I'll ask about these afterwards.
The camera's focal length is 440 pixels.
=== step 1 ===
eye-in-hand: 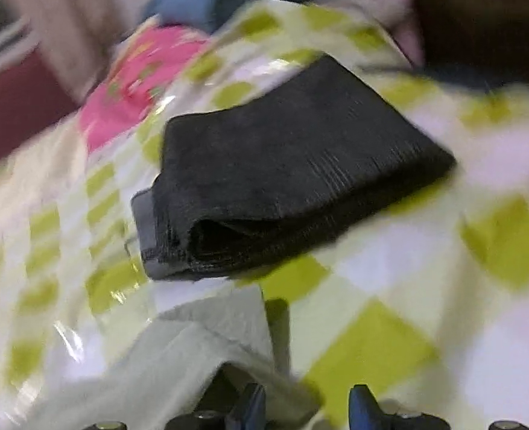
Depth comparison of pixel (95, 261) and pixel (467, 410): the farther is pixel (95, 261).
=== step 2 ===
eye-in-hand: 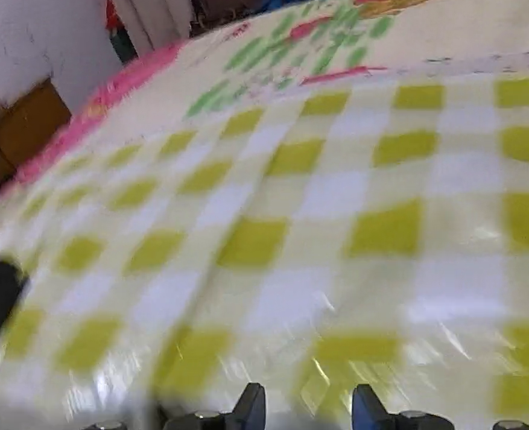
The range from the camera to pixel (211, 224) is 40.2 centimeters.
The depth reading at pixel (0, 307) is 42.0 centimeters.
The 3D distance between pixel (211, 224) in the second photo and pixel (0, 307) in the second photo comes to 25.5 centimeters.
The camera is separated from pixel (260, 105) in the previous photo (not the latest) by 41.7 centimeters.
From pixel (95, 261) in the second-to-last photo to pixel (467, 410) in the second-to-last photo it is 36.4 centimeters.
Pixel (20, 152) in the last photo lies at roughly 147.2 centimeters from the camera.
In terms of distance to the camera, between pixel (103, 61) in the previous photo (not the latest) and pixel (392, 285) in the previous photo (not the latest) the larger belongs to pixel (103, 61) in the previous photo (not the latest).
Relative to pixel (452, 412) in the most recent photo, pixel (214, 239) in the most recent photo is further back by 20.2 centimeters.
